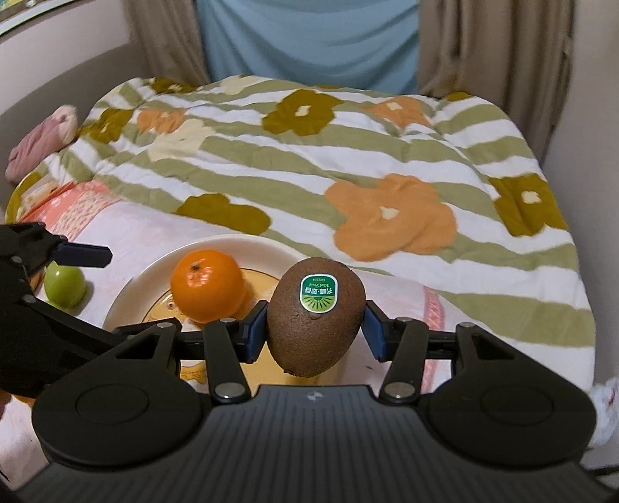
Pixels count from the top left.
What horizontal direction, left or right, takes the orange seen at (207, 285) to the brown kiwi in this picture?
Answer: Right
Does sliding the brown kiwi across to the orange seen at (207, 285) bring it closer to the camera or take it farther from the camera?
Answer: Farther
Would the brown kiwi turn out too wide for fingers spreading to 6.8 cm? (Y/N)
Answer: N
